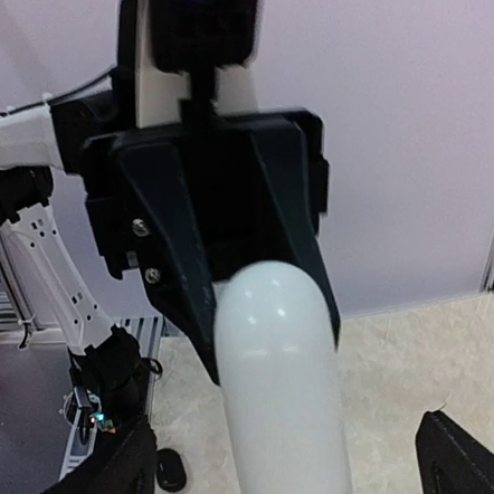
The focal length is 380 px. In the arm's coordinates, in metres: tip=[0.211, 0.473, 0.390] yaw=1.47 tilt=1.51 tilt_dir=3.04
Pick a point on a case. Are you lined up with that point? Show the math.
Case: at (281, 389)
Going straight down, the gripper lands at: (286, 438)
Offset right in the picture: about 0.000 m
Offset up in the picture: about -0.012 m, after correcting for the viewing angle (in raw pixels, the point is above the landing spot)
Picture right, in the arm's axes = (cos(yaw), sin(yaw)) = (cos(1.47), sin(1.47)) = (0.101, 0.995)
Picture up, in the arm's axes = (-sin(yaw), cos(yaw)) = (-0.995, 0.101)
Move = offset right * picture right + offset up * picture up = 0.000 * (0.101, 0.995) + (-0.012) * (-0.995, 0.101) = (0.012, -0.001) m
New position = tip + move = (0.211, 0.473) + (0.012, -0.001) = (0.223, 0.472) m
Distance to move = sqrt(0.012^2 + (-0.001)^2) = 0.012 m
Lined up (within 0.02 m)? 0.012 < 0.02, so yes
